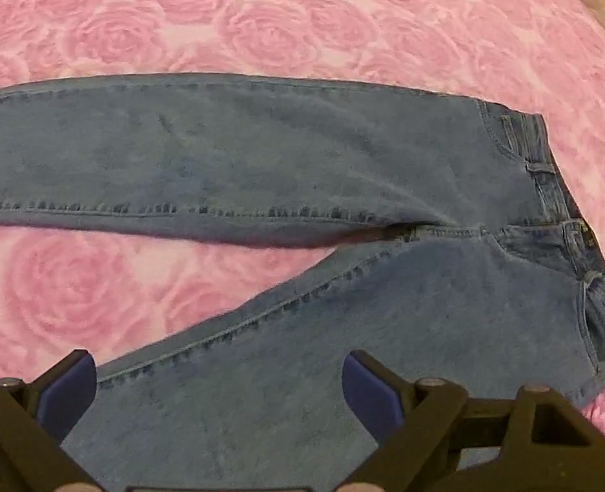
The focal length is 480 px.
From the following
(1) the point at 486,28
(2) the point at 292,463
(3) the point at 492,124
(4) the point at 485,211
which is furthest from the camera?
(1) the point at 486,28

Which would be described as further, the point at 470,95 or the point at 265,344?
the point at 470,95

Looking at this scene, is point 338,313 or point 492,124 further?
point 492,124

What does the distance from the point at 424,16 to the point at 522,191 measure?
32.3 centimetres

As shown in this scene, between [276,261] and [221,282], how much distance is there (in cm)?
5.5

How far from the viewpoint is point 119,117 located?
1.529 feet

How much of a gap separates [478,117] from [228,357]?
43.3cm

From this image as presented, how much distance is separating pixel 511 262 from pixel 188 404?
34.5cm

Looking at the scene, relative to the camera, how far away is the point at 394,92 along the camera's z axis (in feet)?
1.880

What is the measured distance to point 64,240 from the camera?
1.313 ft

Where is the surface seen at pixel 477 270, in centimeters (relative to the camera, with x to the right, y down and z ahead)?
(17.5, 2.4, 46.1)

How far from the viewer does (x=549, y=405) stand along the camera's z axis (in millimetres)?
87

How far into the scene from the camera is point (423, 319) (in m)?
0.432

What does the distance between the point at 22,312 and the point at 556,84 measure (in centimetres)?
81.3

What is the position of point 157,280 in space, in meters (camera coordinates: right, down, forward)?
(-0.124, 0.030, 0.405)

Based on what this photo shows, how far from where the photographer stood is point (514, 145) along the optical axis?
57.7 cm

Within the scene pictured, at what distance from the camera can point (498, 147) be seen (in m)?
0.565

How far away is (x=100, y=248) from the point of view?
405 mm

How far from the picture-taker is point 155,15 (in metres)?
0.549

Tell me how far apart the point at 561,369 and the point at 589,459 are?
0.443m

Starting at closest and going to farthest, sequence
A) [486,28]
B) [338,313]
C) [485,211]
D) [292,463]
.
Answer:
[292,463] → [338,313] → [485,211] → [486,28]

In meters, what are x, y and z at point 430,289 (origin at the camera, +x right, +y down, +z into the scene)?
(0.121, 0.040, 0.443)

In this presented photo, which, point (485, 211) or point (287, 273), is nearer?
point (287, 273)
